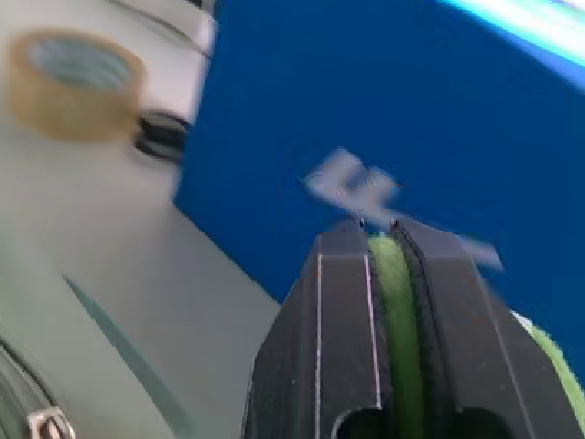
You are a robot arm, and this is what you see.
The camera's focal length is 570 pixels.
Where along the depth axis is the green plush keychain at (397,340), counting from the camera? 6.8 centimeters
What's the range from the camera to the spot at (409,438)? 6.2 centimeters
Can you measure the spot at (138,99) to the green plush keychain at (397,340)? 38.9 centimeters
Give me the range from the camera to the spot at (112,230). 33.8 centimeters
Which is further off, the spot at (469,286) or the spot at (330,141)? The spot at (330,141)
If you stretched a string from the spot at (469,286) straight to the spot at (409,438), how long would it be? 1.9 centimeters
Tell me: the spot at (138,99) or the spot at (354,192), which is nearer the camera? The spot at (354,192)
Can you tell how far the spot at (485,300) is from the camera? 6.6 centimeters
